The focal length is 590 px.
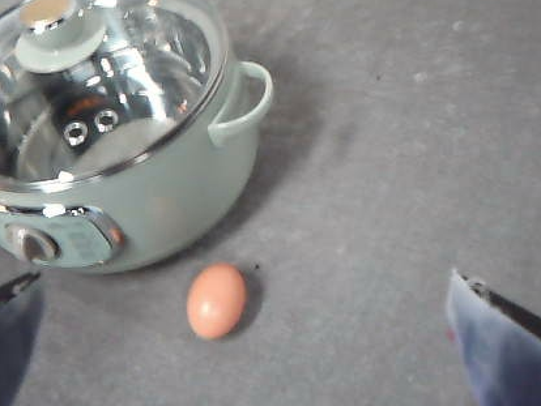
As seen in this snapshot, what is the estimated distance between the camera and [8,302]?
0.109m

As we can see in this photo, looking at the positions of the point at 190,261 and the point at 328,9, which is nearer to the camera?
the point at 190,261

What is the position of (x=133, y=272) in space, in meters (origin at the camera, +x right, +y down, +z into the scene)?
(-0.115, 0.058, 0.497)

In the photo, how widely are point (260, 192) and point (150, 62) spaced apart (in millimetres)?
151

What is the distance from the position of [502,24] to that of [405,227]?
0.262m

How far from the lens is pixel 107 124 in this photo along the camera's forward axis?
0.544 metres

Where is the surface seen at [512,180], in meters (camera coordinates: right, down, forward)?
(0.199, -0.019, 0.488)

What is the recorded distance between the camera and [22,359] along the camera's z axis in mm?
118

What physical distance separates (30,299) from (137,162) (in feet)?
0.925

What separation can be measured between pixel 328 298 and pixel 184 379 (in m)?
0.123

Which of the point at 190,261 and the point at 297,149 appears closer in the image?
the point at 190,261

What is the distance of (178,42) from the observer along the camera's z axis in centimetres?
49.2

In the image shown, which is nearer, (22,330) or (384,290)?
(22,330)

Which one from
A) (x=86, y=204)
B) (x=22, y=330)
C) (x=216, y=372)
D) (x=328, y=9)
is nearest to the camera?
(x=22, y=330)

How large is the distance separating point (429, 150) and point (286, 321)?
0.651 ft

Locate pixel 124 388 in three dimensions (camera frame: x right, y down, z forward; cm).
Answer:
(-10.8, 13.7, 44.2)

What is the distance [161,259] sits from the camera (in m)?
0.472

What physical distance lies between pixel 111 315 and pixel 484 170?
330mm

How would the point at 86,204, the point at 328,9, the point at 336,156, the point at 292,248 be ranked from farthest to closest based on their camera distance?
the point at 328,9
the point at 336,156
the point at 292,248
the point at 86,204

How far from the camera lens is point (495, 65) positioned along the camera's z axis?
0.563 metres

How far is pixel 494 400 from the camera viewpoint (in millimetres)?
118

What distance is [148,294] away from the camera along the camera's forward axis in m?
0.484

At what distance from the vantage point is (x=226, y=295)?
0.436 metres
